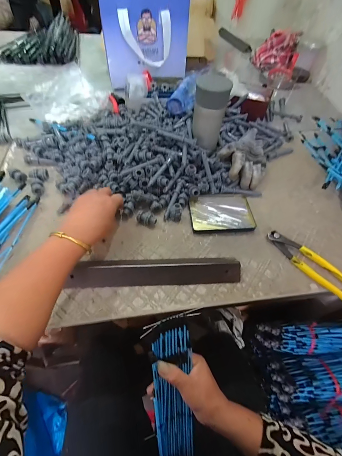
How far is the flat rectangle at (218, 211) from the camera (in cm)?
47.9
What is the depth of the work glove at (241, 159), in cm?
55.5
